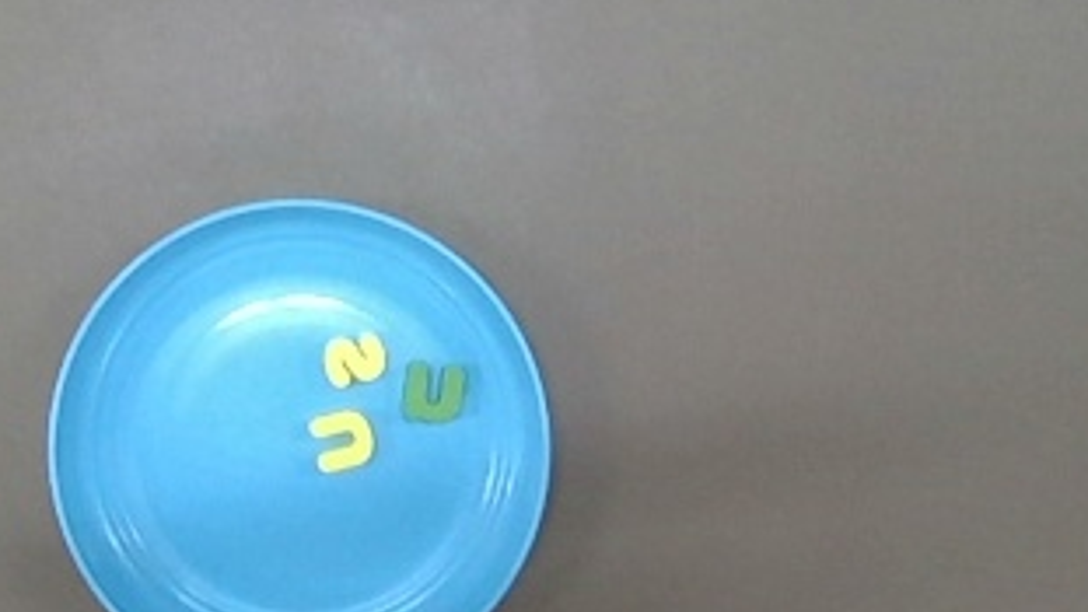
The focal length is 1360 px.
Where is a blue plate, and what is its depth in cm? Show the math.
Pixel: (299, 431)
Edge pixels: (50, 451), (547, 451)
Size in pixels = 547 - 50 = 497 px
Actual size ≈ 19.7 cm
Distance from the camera = focal length * actual size / size in pixels = 1360 * 19.7 / 497 = 53.9 cm
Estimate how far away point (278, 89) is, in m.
0.56
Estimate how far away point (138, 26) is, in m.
0.56
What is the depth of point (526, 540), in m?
0.53
